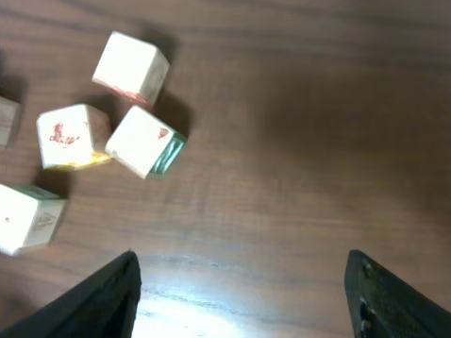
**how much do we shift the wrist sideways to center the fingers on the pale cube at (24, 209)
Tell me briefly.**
Just about 0.127 m left.

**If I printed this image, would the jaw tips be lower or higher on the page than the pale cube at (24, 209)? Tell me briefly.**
The jaw tips are lower in the image.

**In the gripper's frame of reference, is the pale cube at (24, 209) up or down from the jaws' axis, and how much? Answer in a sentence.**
It's 0.026 m down.

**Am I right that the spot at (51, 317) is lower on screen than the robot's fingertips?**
Yes.

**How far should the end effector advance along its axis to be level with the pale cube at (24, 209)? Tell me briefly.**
Roughly 0.080 m ahead of the tips.

